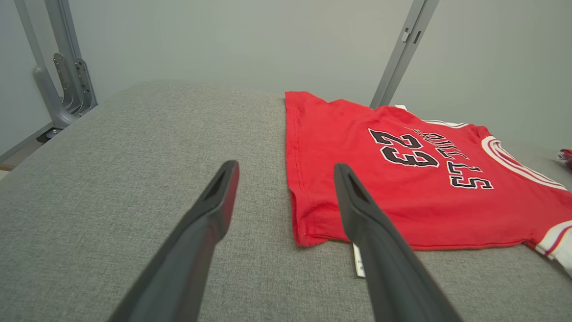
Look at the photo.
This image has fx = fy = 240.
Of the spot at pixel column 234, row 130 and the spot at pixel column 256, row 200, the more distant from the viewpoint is the spot at pixel column 234, row 130.
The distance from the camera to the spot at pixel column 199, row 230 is 7 cm.
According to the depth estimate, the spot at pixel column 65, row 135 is 28 cm from the camera.
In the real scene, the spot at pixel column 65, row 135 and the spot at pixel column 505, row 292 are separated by 50 cm, point to point.
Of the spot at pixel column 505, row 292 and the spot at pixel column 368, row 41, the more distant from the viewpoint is the spot at pixel column 368, row 41.
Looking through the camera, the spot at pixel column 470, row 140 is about 45 cm away.
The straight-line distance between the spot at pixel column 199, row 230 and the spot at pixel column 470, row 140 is 53 cm.
